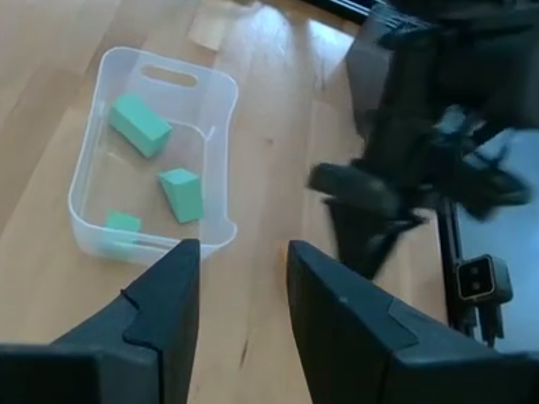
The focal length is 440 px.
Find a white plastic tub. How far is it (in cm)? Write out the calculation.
Position in the image: (113, 186)
Endpoints: (80, 155), (227, 157)
Span in the image = sqrt((227 - 80)^2 + (157 - 155)^2) = 147 px
Real span ≈ 16.2 cm
Depth = focal length * real span / span in the image = 440 * 16.2 / 147 = 48.5 cm
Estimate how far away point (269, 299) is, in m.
0.439
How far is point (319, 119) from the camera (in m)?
0.596
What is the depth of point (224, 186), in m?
0.490
